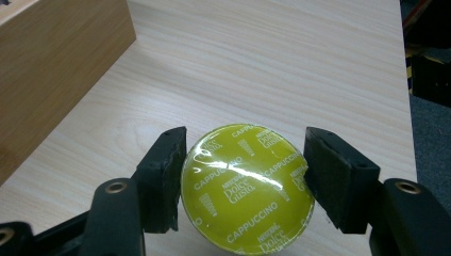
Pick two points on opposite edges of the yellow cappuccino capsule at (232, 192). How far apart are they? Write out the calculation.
Physical size ≈ 4.2 cm
Opposite edges: (183, 202), (303, 178)
Size in pixels = √((303 - 183)² + (202 - 178)²) = 122 px
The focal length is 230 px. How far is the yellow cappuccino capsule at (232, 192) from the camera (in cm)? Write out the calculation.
Distance = focal length · physical size / size in pixels = 230 · 4.2 / 122 = 7.9 cm
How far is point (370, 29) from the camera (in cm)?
27.4
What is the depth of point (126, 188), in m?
0.062
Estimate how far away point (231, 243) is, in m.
0.069
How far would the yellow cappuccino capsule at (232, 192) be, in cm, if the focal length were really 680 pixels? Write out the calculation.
Distance = focal length · physical size / size in pixels = 680 · 4.2 / 122 = 23.4 cm
